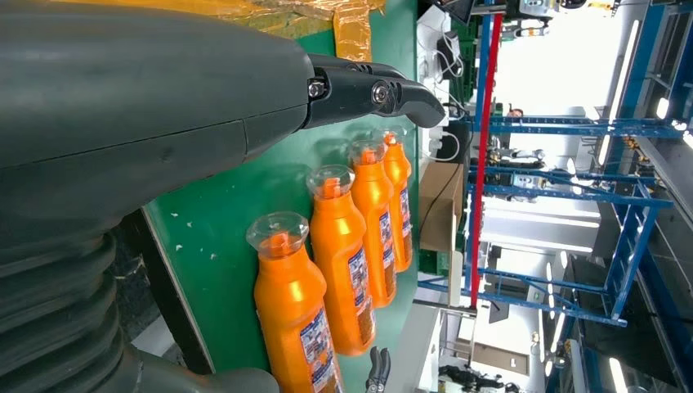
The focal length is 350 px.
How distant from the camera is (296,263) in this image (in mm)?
359

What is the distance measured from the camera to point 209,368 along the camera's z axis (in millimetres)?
324
